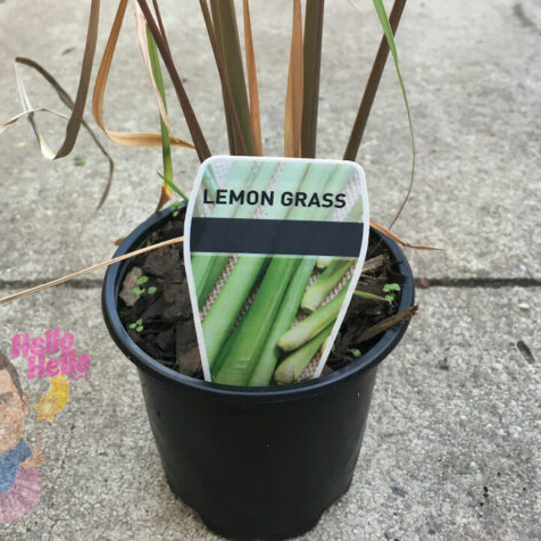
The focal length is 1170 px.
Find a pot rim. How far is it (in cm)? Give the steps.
Pixel: (243, 391)
Edge pixels: (105, 318), (393, 346)
Size in pixels = √((393 - 105)² + (346 - 318)²) = 289 px
Real size ≈ 13.2 cm
Depth = focal length × real size / size in pixels = 1170 × 13.2 / 289 = 53.4 cm
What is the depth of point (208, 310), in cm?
51.5
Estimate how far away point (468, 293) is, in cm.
74.7
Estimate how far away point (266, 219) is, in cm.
50.4
